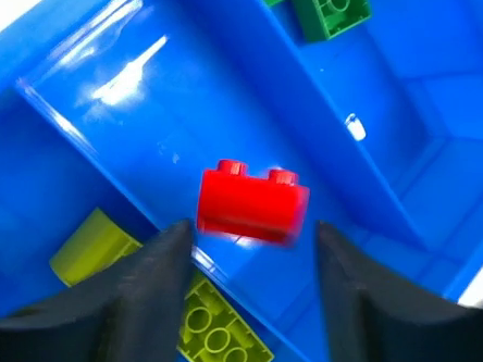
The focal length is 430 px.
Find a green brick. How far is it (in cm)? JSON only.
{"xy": [220, 345], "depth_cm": 21.0}
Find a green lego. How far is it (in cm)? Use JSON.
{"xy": [331, 2], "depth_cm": 21.0}
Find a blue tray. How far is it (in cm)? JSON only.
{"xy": [155, 70], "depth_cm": 19.7}
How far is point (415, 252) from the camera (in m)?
0.223
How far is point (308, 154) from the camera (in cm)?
23.5
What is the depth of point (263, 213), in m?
0.136
